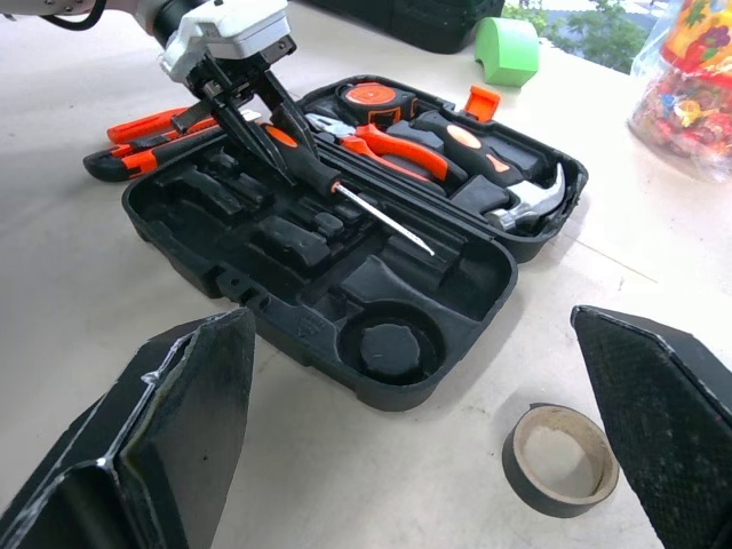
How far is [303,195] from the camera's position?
1.032 feet

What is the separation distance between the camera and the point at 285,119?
320 millimetres

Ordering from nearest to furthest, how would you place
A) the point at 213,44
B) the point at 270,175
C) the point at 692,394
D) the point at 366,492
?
1. the point at 692,394
2. the point at 366,492
3. the point at 213,44
4. the point at 270,175

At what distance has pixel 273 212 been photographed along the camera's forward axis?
1.005ft

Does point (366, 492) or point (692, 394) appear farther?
point (366, 492)

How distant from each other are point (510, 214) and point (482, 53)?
0.295 m

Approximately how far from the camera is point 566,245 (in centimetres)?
32.0

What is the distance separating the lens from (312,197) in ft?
1.024

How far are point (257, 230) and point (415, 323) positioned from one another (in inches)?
4.48

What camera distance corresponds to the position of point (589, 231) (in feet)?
1.090

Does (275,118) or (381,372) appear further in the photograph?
(275,118)

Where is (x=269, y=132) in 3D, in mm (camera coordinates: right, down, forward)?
(-62, -101, 313)

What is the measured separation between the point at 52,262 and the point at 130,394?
27.3cm

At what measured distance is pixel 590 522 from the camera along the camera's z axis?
7.89 inches

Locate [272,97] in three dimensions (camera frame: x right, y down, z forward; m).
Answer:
(-0.061, -0.127, 0.320)

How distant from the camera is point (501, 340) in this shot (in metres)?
0.263

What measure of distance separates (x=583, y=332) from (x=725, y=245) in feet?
1.086
